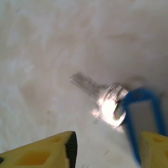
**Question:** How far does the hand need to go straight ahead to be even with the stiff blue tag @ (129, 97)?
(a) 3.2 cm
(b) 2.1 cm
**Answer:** (b)

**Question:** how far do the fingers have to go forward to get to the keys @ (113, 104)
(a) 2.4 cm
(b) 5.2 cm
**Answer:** (a)

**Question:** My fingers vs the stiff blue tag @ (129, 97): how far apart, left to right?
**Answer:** Right by 1.4 cm

